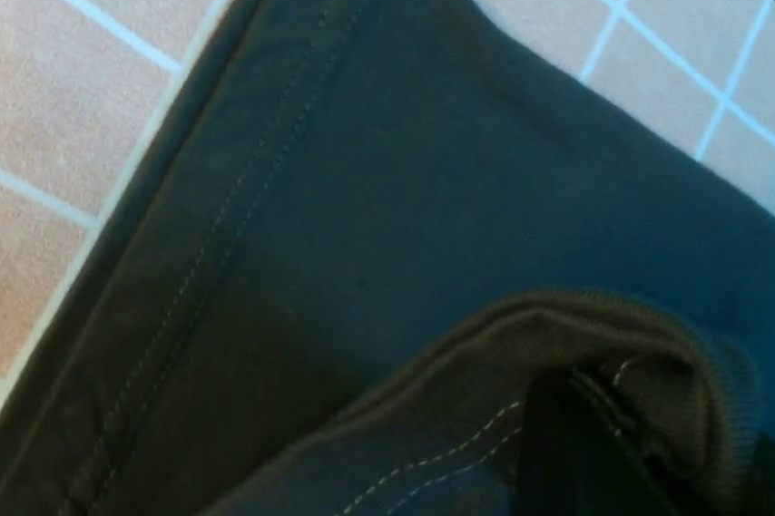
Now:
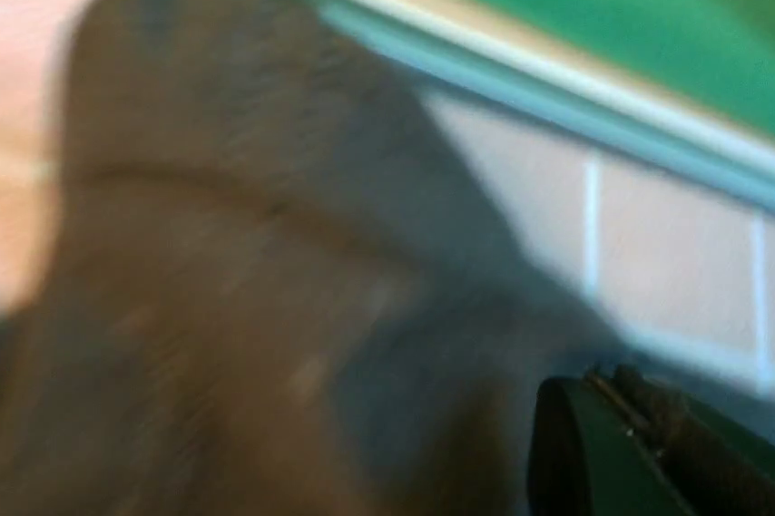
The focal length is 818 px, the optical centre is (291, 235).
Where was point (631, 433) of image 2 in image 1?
on the gripper
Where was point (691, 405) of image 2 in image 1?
on the gripper
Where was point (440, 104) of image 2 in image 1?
out of view
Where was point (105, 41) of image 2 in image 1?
out of view
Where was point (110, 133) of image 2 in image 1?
out of view
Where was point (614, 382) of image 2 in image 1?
on the gripper
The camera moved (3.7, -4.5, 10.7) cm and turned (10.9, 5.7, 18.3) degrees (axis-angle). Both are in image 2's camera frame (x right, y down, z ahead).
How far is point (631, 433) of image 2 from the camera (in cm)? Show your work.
Match in image 1: it moves with the camera, so can't triangulate
Estimated depth ≈ 9.9 cm
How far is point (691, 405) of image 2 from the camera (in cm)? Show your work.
Match in image 1: it moves with the camera, so can't triangulate
Estimated depth ≈ 10.5 cm
